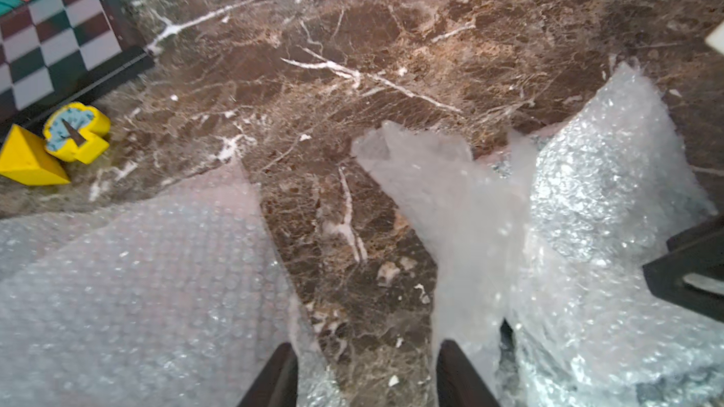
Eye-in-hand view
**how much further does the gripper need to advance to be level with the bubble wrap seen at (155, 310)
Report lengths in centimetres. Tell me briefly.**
10.9 centimetres.

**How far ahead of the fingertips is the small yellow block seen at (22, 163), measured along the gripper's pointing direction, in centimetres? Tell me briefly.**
Roughly 18.3 centimetres ahead of the tips.

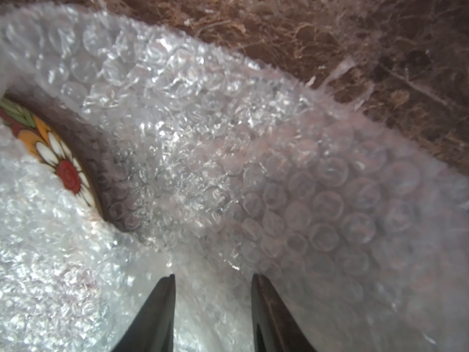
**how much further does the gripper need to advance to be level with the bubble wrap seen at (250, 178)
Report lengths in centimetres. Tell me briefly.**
3.6 centimetres.

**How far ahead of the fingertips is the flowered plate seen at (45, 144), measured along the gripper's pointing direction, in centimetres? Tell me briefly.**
Roughly 4.2 centimetres ahead of the tips.

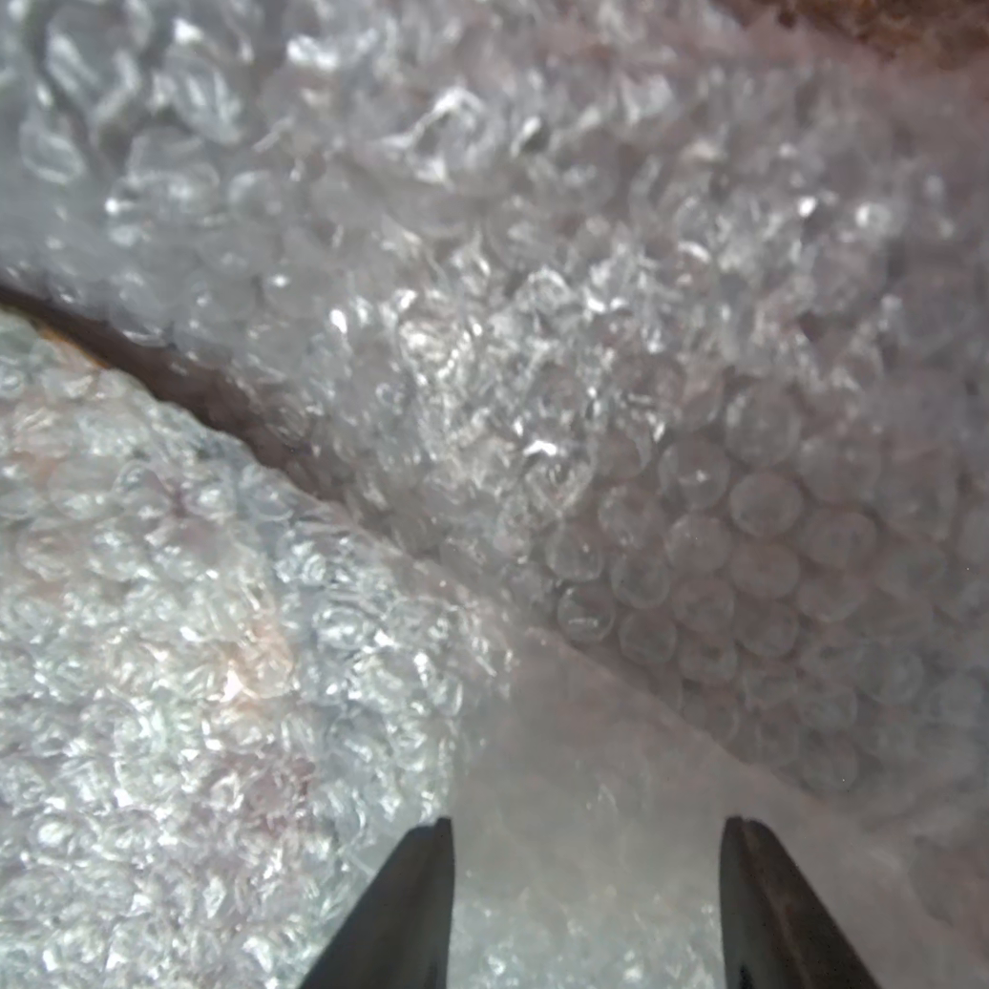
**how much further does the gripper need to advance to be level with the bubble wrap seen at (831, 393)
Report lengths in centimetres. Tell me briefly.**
4.7 centimetres.

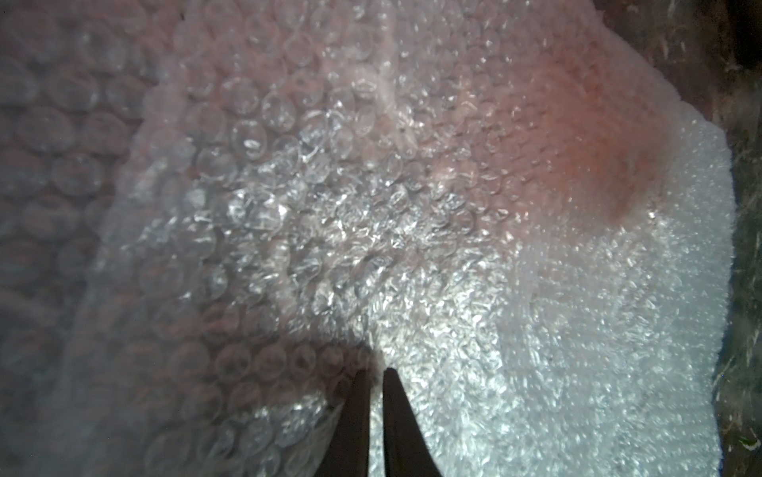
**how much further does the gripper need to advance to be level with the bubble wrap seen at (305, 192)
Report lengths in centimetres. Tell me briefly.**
2.2 centimetres.

